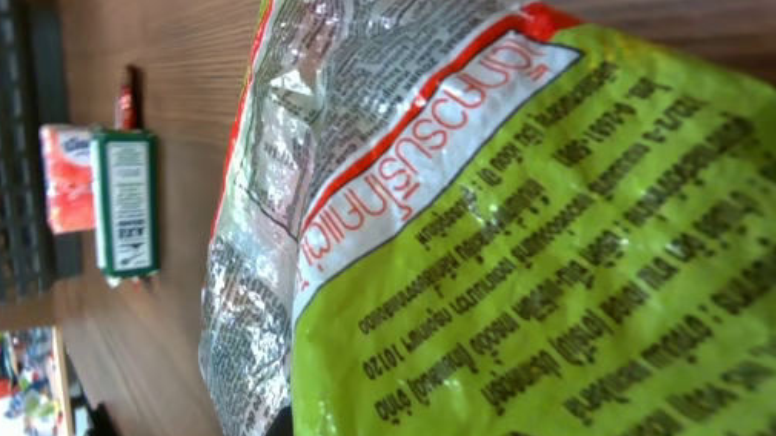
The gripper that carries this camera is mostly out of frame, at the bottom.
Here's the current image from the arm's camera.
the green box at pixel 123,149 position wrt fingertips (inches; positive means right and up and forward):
-4.9, 0.1, 8.7
